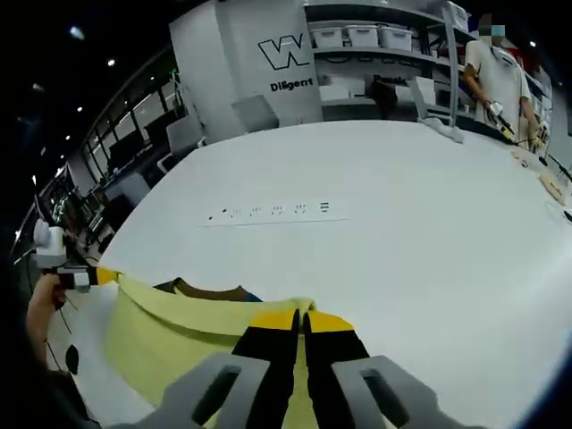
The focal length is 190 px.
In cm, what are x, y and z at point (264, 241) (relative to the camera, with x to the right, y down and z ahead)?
(-4.8, 2.8, 28.9)

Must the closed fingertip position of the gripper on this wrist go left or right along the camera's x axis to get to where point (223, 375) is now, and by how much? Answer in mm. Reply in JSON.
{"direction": "left", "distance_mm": 38}

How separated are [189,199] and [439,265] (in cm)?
56.2

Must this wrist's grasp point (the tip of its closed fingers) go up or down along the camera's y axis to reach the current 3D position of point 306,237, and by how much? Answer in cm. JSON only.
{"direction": "up", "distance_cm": 3.5}

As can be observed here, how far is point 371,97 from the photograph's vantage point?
1.477m

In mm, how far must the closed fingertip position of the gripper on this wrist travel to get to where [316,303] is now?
85

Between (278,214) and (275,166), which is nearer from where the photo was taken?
(278,214)

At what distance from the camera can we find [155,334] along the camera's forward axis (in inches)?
6.50

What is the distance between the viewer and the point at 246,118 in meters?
1.547

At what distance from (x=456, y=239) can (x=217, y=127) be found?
2508 millimetres

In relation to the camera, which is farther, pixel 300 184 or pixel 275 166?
pixel 275 166

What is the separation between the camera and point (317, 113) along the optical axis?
2100mm

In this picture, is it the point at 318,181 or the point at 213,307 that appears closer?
the point at 213,307

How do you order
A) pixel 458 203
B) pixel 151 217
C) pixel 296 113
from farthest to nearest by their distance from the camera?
pixel 296 113 > pixel 151 217 > pixel 458 203

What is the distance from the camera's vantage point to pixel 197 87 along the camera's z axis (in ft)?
5.355

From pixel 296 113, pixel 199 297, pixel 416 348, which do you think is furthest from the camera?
pixel 296 113

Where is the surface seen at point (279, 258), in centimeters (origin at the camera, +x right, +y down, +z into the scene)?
(-2.4, 4.9, 26.1)

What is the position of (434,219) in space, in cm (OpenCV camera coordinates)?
(23.0, -0.7, 25.2)

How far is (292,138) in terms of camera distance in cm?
63.1

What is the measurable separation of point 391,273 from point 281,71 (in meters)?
2.510

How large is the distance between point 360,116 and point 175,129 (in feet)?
6.845

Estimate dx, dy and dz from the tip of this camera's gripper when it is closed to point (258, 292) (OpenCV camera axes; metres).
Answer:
(-0.059, 0.033, 0.099)

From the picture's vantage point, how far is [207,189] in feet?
1.535

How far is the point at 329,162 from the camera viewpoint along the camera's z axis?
0.444 metres

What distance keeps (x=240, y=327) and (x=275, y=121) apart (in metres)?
2.019

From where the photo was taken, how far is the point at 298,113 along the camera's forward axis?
6.976ft

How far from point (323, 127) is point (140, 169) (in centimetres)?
191.7
